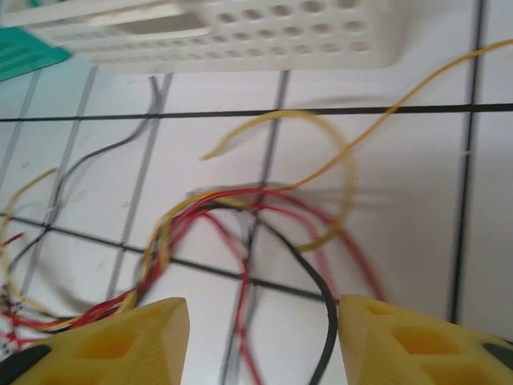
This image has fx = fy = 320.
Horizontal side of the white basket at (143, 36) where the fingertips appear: right
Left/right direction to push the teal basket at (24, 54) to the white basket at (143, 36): right.
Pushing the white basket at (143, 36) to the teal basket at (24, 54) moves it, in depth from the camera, farther
